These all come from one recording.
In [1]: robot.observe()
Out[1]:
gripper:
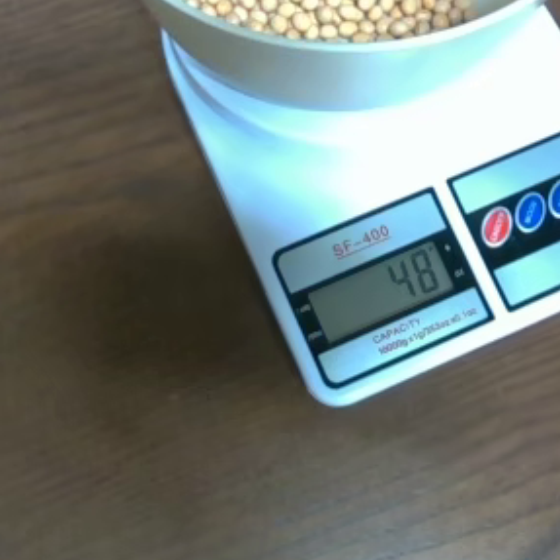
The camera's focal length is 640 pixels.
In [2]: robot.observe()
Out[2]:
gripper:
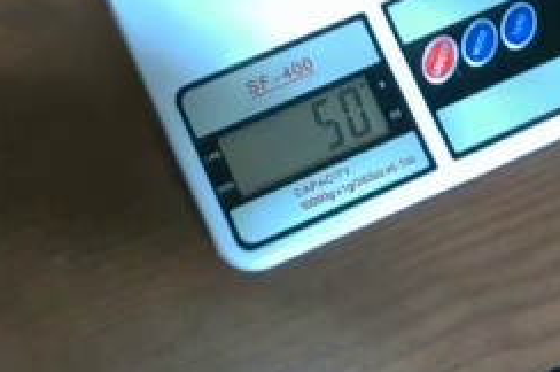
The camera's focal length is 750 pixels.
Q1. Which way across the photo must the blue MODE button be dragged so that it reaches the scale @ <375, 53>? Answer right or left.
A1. left

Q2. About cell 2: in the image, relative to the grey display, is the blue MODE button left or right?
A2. right

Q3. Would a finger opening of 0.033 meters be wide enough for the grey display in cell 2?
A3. yes

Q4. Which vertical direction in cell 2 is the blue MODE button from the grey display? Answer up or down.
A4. up

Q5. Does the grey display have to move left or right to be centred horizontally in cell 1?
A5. left

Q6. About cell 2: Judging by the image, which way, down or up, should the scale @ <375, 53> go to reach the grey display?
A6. down

